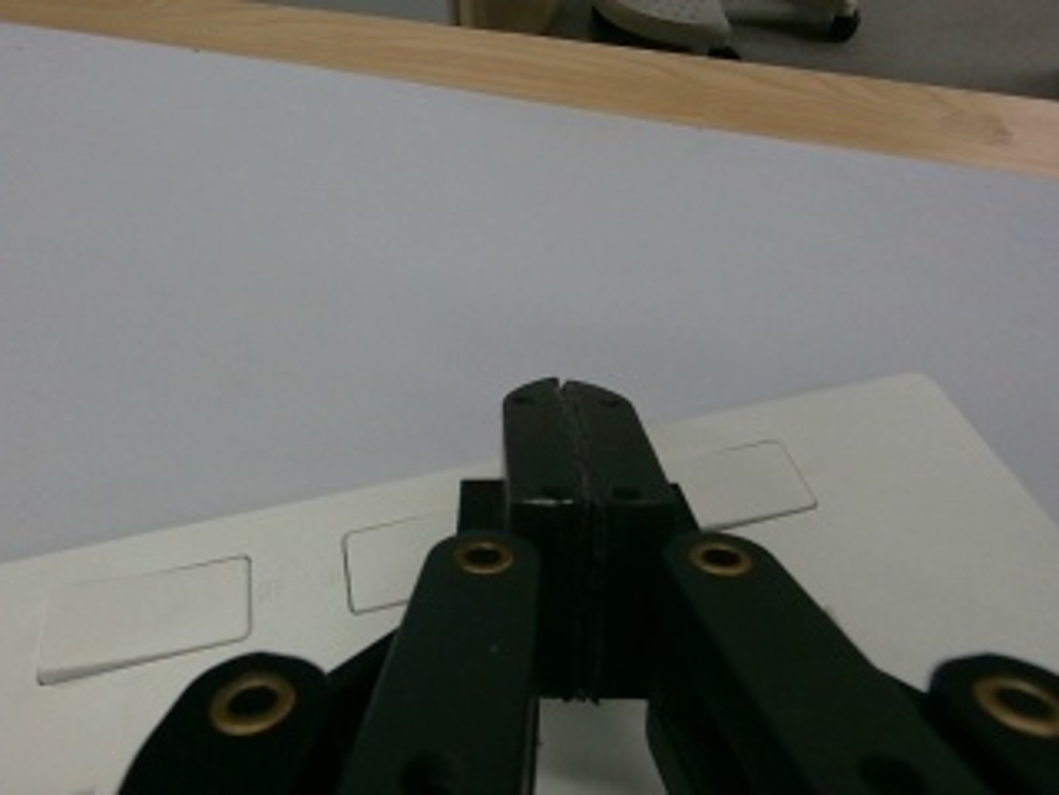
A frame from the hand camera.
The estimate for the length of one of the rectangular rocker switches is three centimetres.
